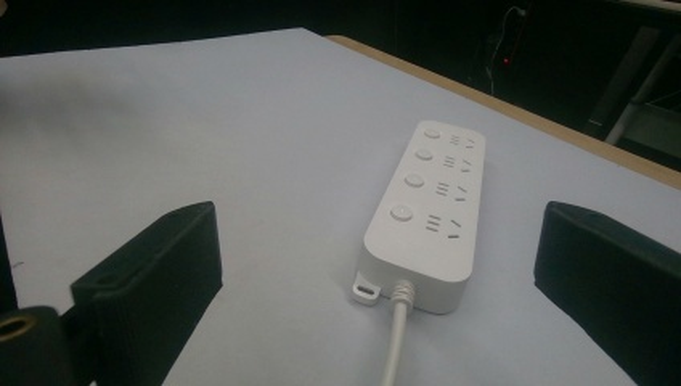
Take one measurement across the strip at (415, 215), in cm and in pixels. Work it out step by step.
Physical size ~ 6.5 cm
Edges: (378, 208), (476, 227)
Apparent size = sqrt((476 - 378)**2 + (227 - 208)**2) = 100 px
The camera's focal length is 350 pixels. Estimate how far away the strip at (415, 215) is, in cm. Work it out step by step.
Depth = focal length * physical size / apparent size = 350 * 6.5 / 100 = 22.8 cm
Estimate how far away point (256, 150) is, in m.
0.334
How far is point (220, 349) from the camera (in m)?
0.181
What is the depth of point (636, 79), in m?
1.376
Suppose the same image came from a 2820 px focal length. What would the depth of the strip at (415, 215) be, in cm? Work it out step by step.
Depth = focal length * physical size / apparent size = 2820 * 6.5 / 100 = 183.3 cm
